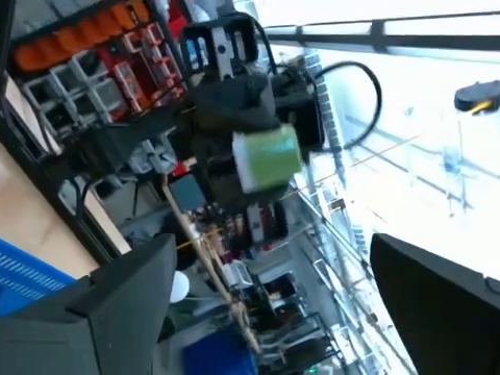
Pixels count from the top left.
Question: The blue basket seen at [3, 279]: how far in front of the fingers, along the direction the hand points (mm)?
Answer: 221 millimeters.

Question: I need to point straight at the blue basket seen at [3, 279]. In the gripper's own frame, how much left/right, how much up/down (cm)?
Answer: Go 28.0 centimeters left and 17.3 centimeters down.

